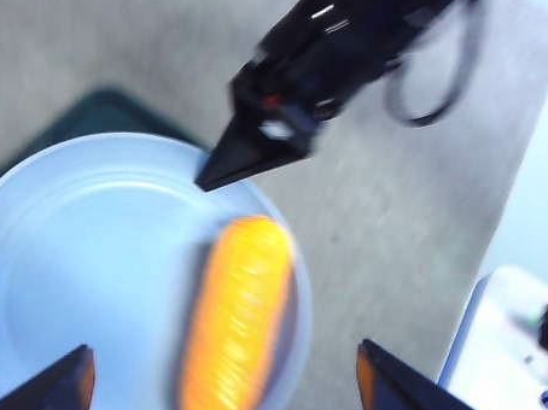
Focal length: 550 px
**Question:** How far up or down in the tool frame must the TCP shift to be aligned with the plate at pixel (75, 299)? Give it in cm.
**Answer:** down by 9.6

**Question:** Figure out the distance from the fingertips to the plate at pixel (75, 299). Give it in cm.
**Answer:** 24.9

